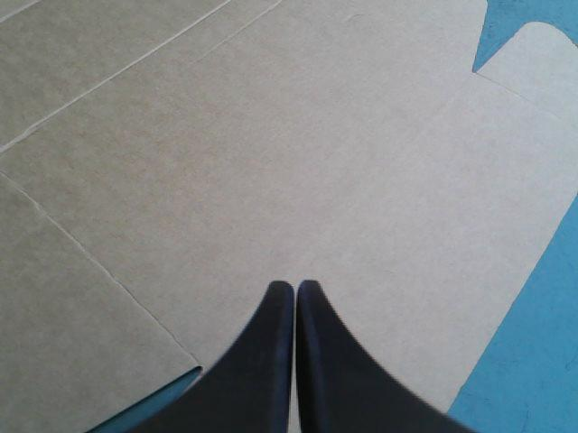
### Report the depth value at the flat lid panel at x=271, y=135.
0.293 m.

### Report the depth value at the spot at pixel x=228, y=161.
0.280 m.

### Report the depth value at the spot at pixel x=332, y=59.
0.334 m.

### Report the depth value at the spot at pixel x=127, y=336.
0.221 m.

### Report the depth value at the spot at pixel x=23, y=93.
0.293 m.

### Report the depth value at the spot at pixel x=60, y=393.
0.206 m.

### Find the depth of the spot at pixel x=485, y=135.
0.308 m.

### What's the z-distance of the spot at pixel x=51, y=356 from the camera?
0.213 m.

